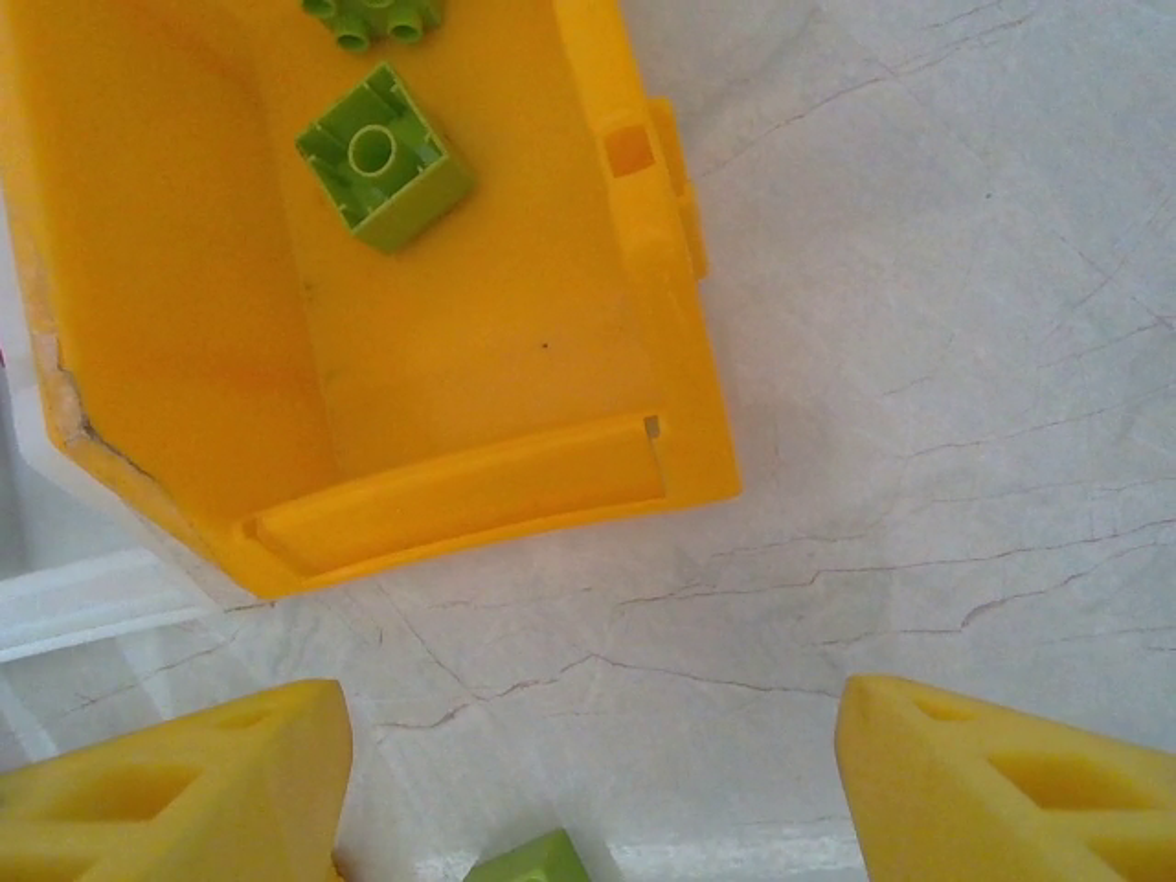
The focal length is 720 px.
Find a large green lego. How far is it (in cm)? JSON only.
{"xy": [390, 173], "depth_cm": 17.8}
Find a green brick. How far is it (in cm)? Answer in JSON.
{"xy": [541, 853], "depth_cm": 18.2}
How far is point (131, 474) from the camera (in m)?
0.140
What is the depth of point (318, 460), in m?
0.195
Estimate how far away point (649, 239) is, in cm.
10.9
